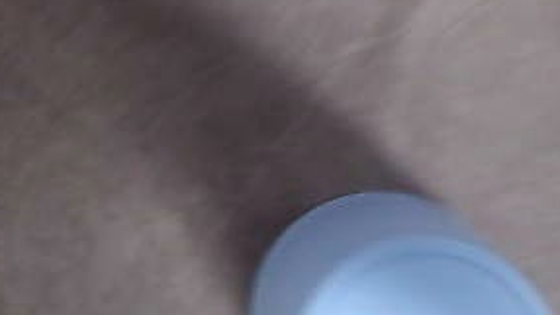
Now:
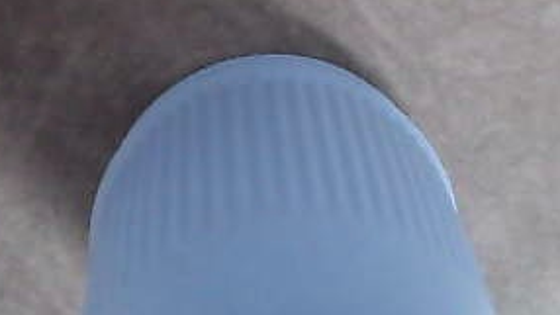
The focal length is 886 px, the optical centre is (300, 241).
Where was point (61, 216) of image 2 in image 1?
[226, 292]
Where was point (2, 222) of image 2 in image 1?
[185, 292]
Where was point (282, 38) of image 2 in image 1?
[390, 186]
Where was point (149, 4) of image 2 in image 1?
[306, 157]
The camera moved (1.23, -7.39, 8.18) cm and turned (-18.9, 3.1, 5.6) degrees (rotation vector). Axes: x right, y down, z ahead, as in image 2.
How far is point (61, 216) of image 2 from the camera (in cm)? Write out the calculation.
In image 1: (226, 292)
Lens distortion: small
Without the rotation = (226, 292) rotated by (18.9, -3.1, -5.6) degrees = (164, 3)
Parallax in y = 3 − 216 = -213 px
Pixels from centre = 3 − 241 = -238 px
Depth = (focal length × move down − pixels from centre × move ahead) / parallax = (886 × (-7.39) − (-238) × 8.18) / (-213) = (-6547.54 − (-1946.84)) / (-213) = -4600.7 / (-213) = 21.6 cm
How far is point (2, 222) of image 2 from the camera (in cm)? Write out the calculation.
In image 1: (185, 292)
Lens distortion: small
Without the rotation = (185, 292) rotated by (18.9, -3.1, -5.6) degrees = (122, 7)
Parallax in y = 7 − 222 = -215 px
Pixels from centre = 7 − 241 = -234 px
Depth = (focal length × move down − pixels from centre × move ahead) / parallax = (886 × (-7.39) − (-234) × 8.18) / (-215) = (-6547.54 − (-1914.12)) / (-215) = -4633.42 / (-215) = 21.6 cm
